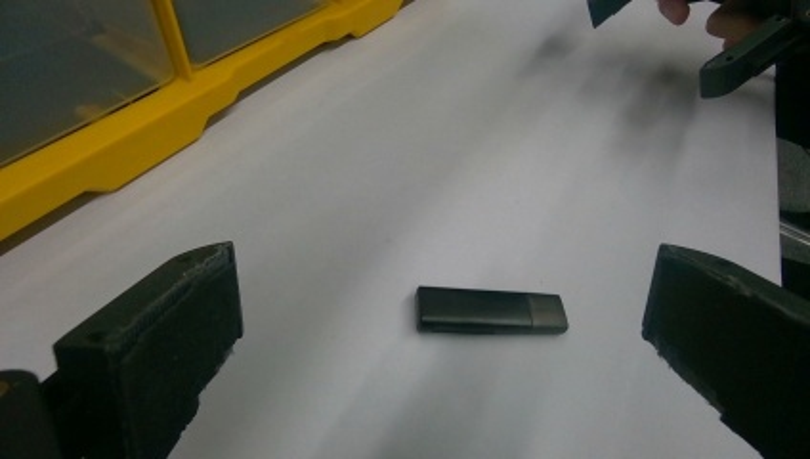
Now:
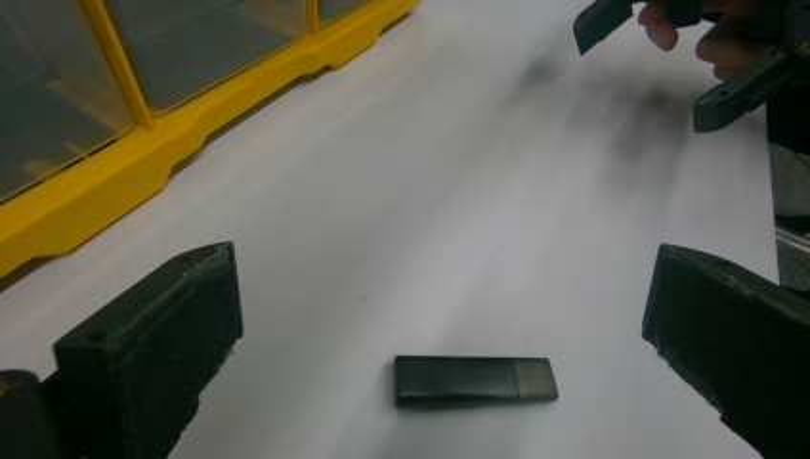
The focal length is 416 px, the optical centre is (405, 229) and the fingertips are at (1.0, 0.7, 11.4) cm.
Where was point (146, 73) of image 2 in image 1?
[188, 26]
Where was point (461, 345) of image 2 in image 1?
[479, 280]
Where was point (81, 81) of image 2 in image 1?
[124, 35]
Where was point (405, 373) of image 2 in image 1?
[427, 302]
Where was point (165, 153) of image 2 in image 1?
[201, 104]
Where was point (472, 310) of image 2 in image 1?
[488, 254]
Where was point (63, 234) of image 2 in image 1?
[110, 172]
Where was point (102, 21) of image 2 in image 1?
out of view
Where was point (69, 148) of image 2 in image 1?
[115, 94]
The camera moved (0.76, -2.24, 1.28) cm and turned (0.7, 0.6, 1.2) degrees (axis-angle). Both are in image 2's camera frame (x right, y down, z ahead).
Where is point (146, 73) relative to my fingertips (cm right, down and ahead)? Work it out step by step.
In image 1: (188, 26)
Lens distortion: small
Without the rotation = (188, 26) rotated by (-0.7, -0.6, -1.2) degrees = (180, 36)
Parallax in y = 36 − 73 = -37 px
Pixels from centre = 36 − 229 = -193 px
Depth = (focal length × move down − pixels from centre × move ahead) / parallax = (416 × (-2.24) − (-193) × 1.28) / (-37) = (-931.84 − (-247.04)) / (-37) = -684.8 / (-37) = 18.5 cm
Right of the camera ≈ -11.7 cm
Down from the camera ≈ -7.0 cm
Offset = (right, down, depth) − fingertips = (-11.7, -7.0, 18.5) − (1.0, 0.7, 11.4) = (-12.7, -7.7, 7.1) cm
Between the fingers? no
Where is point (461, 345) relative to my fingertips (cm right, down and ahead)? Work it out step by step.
In image 1: (479, 280)
Lens distortion: small
Without the rotation = (479, 280) rotated by (-0.7, -0.6, -1.2) degrees = (476, 284)
Parallax in y = 284 − 345 = -61 px
Pixels from centre = 284 − 229 = 55 px
Depth = (focal length × move down − pixels from centre × move ahead) / parallax = (416 × (-2.24) − 55 × 1.28) / (-61) = (-931.84 − 70.4) / (-61) = -1002.24 / (-61) = 16.4 cm
Right of the camera = (x − centre x) × depth / focal length = (461 − 405) × 16.4 / 416 = 2.2 cm
Down from the camera = (y − centre y) × depth / focal length = (345 − 229) × 16.4 / 416 = 4.6 cm
Offset = (right, down, depth) − fingertips = (2.2, 4.6, 16.4) − (1.0, 0.7, 11.4) = (1.2, 3.9, 5.0) cm
Between the fingers? no
